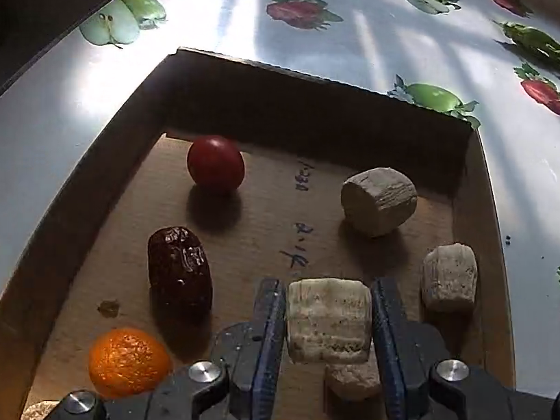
Which side edge of the image is the pale ribbed chunk at x=328, y=319 not nearer to than the red cherry tomato at x=215, y=164, right or left?
[A] left
[B] right
[A] left
Switching sharp focus from the pale ribbed chunk at x=328, y=319 to the dark red date, should the focus distance move farther or nearer?
[A] farther
[B] nearer
[A] farther
If a function returns true when its first argument is nearer the camera, does `check(the dark red date, the pale ribbed chunk at x=328, y=319)` return true?
[A] no
[B] yes
[A] no
Splitting the picture with one vertical line so the round pale chunk at x=378, y=200 and the dark red date land on different sides, which side gets the dark red date: right or left?
[A] left
[B] right
[A] left
